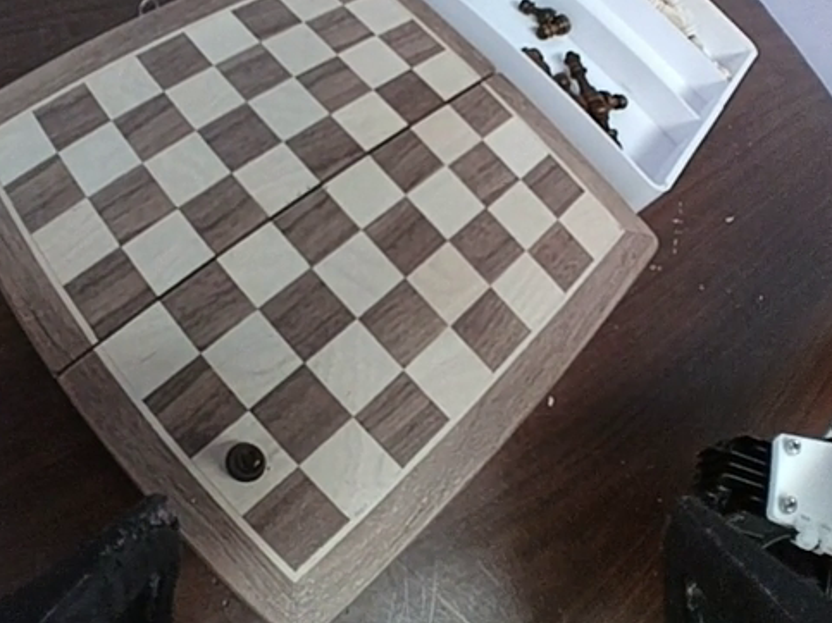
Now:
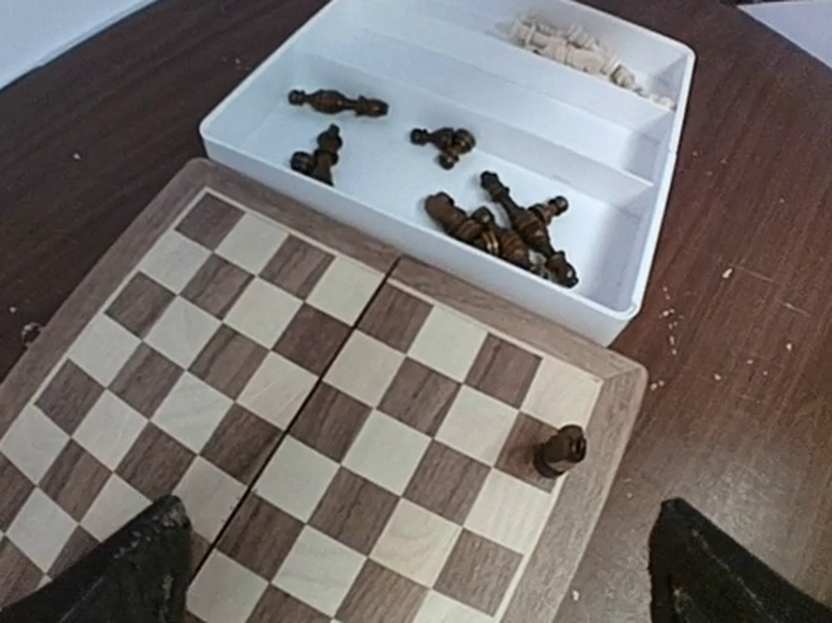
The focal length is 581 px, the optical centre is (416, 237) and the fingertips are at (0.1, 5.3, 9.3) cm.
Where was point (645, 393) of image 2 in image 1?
[650, 261]
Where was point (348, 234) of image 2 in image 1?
[459, 39]
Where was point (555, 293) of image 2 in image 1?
[610, 146]
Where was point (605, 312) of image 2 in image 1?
[644, 178]
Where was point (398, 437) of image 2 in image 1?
[459, 195]
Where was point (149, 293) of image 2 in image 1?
[277, 12]
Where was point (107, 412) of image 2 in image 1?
[208, 83]
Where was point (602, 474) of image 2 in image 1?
[607, 296]
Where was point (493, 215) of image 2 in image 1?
[569, 83]
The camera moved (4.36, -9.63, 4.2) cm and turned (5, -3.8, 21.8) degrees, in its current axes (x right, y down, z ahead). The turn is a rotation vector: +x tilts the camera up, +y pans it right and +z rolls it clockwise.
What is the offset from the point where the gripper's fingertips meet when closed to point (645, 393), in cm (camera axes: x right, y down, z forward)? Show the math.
In image 1: (650, 261)
Lens distortion: too large to triangulate
Depth by eye ≈ 29.4 cm
Right of the camera ≈ 12.5 cm
Down from the camera ≈ 8.5 cm
Offset = (right, down, depth) − fingertips = (12.5, 8.5, 29.4) − (0.1, 5.3, 9.3) = (12.4, 3.2, 20.1) cm
Between the fingers? no
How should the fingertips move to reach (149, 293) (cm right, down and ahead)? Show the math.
In image 1: (277, 12)
Lens distortion: too large to triangulate
Depth by eye ≈ 28.1 cm
Right of the camera ≈ -14.0 cm
Down from the camera ≈ 2.9 cm
Offset = (right, down, depth) − fingertips = (-14.0, 2.9, 28.1) − (0.1, 5.3, 9.3) = (-14.1, -2.4, 18.8) cm
Between the fingers? no
